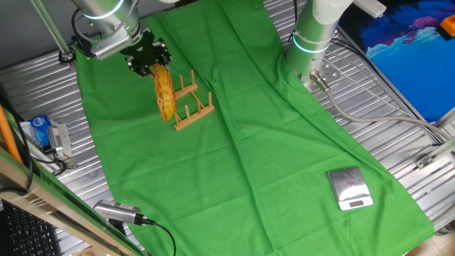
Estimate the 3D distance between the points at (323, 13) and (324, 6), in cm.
2.6
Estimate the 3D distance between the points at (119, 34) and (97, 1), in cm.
10.2
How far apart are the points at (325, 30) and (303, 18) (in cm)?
7.6
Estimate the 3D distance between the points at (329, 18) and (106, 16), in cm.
62.4
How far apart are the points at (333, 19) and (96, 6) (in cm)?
66.2
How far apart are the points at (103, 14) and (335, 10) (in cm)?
62.4
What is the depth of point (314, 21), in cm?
97.1
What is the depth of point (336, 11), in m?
0.928
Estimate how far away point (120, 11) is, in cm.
66.6
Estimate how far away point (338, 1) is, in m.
0.895
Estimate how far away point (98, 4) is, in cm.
62.3
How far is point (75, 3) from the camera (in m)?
0.622
